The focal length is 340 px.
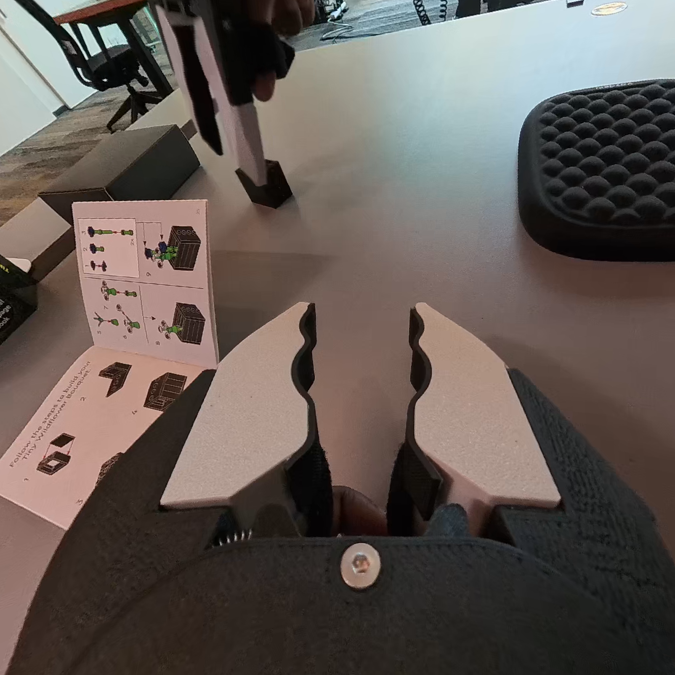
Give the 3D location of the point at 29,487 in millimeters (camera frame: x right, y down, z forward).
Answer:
(-177, 86, 214)

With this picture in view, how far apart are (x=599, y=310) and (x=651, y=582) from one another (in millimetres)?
160

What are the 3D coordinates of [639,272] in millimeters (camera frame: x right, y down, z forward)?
(167, -36, 173)

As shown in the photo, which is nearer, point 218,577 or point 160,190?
point 218,577

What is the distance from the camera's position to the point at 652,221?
0.169 m

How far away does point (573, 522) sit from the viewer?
5.5 centimetres

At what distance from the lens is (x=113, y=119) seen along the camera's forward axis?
289.2 centimetres

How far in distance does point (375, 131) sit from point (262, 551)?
39.3 cm

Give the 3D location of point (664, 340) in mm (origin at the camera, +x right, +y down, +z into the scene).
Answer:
(157, 1, 150)

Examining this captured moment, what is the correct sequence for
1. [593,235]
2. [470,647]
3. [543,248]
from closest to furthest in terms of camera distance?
[470,647], [593,235], [543,248]

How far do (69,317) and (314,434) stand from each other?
323 mm

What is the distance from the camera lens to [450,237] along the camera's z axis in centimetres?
23.1

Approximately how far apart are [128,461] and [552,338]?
0.599 ft

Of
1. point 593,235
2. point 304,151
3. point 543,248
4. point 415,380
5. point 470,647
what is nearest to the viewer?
point 470,647

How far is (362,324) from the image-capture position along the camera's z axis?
0.210 metres

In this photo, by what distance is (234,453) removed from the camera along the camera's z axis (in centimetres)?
7.3

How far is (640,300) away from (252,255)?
0.861 ft

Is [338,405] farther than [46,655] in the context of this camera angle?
Yes

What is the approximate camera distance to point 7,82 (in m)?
3.580

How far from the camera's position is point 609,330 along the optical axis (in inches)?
6.34

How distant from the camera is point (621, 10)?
1.161ft

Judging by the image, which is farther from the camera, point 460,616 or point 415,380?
point 415,380

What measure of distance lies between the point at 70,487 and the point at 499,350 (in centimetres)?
25.0
